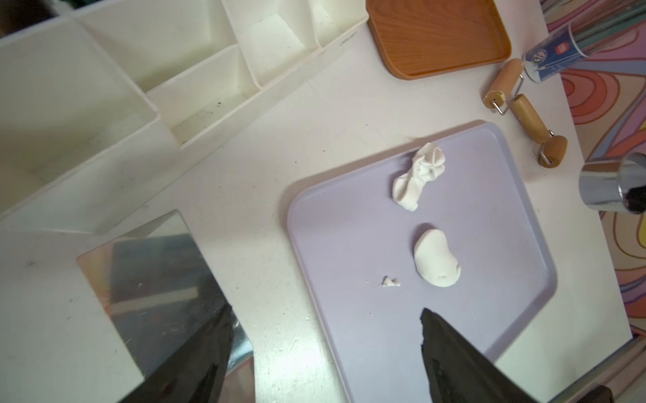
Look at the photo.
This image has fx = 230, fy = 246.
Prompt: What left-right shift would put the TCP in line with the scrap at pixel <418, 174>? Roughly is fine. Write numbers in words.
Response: Twelve centimetres to the right

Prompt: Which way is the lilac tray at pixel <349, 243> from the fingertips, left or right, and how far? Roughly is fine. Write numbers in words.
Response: Three centimetres to the right

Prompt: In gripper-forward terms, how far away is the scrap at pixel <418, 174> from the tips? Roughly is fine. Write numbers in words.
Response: Twenty centimetres

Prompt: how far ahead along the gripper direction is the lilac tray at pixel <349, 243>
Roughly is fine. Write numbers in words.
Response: Fourteen centimetres

